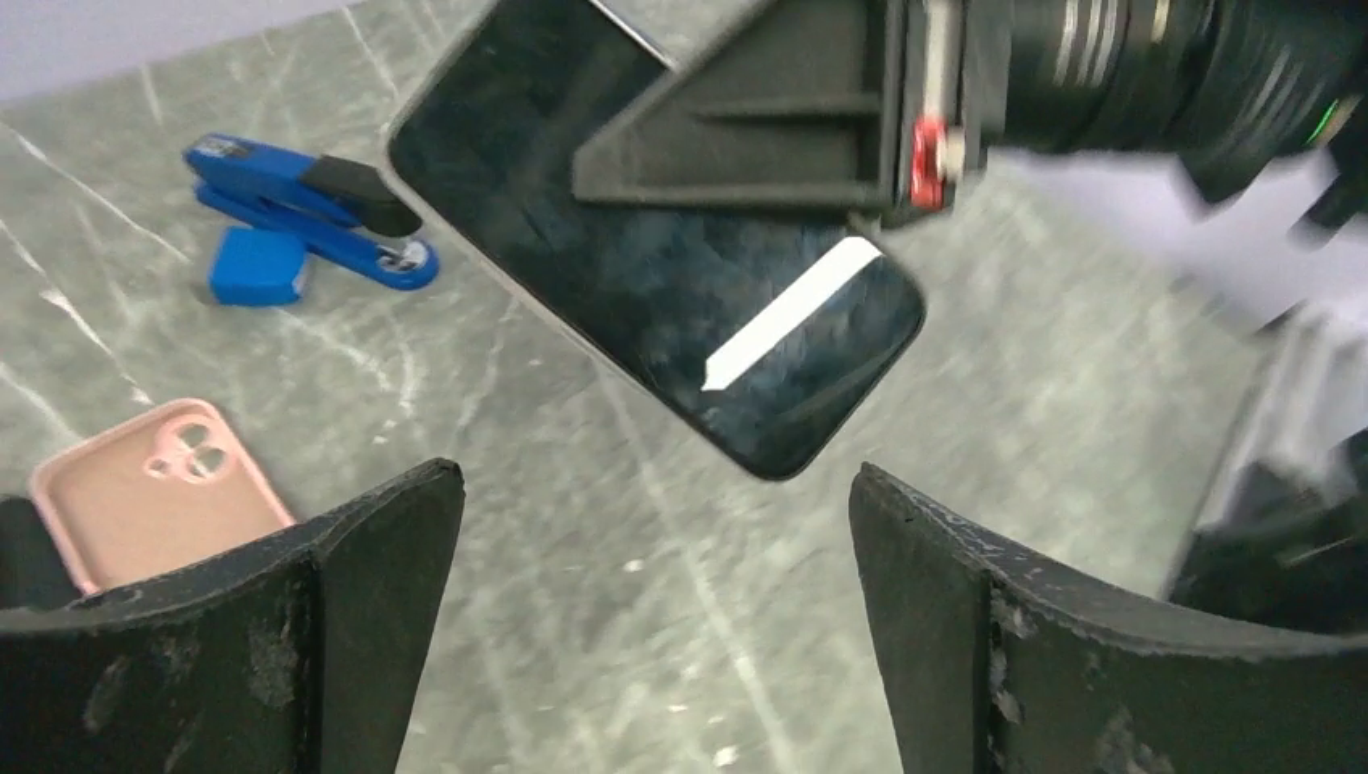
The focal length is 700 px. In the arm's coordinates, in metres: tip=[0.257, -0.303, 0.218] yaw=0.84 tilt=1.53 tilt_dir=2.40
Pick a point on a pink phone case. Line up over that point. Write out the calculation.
Pink phone case: pixel (154, 499)
Spot straight below the gripper: (588, 696)
Error right in the image ≈ -0.206 m
Error up in the image ≈ 0.072 m
Image right, in the arm's axes = (cos(yaw), sin(yaw)) = (cos(0.84), sin(0.84)) = (0.667, 0.745)
Image up, in the arm's axes = (-sin(yaw), cos(yaw)) = (-0.745, 0.667)
Move = error right × image right + error up × image up = -0.206 × (0.667, 0.745) + 0.072 × (-0.745, 0.667) = (-0.191, -0.105) m
Goal = tip + move = (0.257, -0.303) + (-0.191, -0.105) = (0.066, -0.408) m
Length of the move = √((-0.191)² + (-0.105)²) = 0.218 m
Lined up already (within 0.02 m)? 0.218 ≥ 0.02, so no
